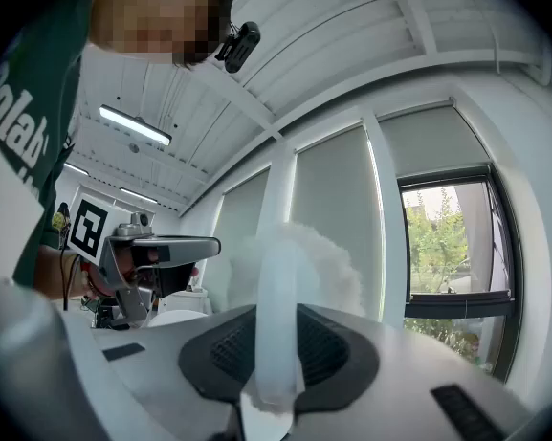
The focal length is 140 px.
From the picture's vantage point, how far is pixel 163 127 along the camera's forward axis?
66.48 inches

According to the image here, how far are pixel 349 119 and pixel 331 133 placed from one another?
22.2 centimetres

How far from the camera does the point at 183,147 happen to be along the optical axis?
2103 millimetres

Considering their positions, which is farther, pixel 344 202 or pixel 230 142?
pixel 230 142

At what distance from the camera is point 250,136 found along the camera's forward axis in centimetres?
181.7

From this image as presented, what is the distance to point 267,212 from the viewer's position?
1313 millimetres

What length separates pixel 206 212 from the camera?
2826mm

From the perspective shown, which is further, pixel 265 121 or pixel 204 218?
pixel 204 218

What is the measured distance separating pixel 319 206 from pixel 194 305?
1769 millimetres

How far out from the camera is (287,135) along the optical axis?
4.971 ft

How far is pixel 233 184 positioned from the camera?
2.225 metres

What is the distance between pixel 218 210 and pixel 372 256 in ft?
7.986

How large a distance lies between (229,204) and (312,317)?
2405mm

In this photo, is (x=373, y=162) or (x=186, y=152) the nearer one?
(x=373, y=162)

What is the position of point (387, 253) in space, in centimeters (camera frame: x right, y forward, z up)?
(49.0, 52.5, -13.7)

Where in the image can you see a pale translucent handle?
[276, 313]

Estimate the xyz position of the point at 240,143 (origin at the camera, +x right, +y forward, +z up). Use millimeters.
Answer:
(-515, 1959, 1121)

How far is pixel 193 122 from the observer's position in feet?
5.424
